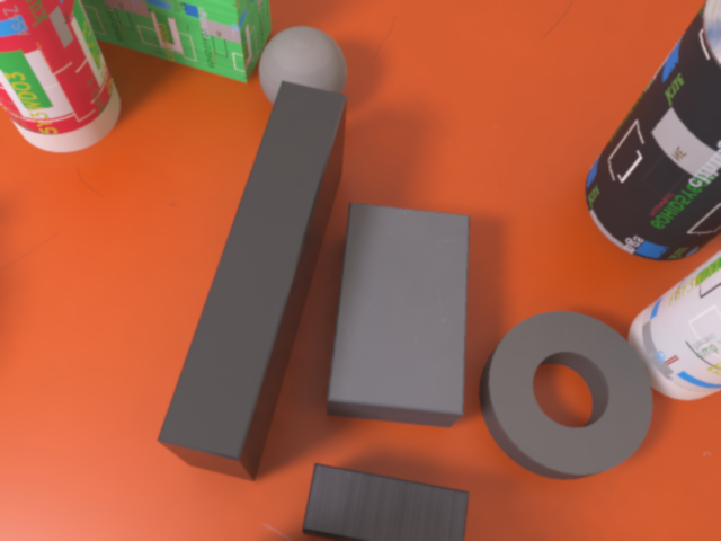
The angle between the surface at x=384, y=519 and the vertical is 90°.
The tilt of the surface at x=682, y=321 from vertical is 0°.
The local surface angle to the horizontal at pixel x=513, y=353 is 0°.
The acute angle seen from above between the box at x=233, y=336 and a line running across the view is 77°.
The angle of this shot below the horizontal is 67°.
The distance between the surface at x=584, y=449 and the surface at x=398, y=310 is 9 cm.
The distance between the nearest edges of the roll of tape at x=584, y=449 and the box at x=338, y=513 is 3 cm.
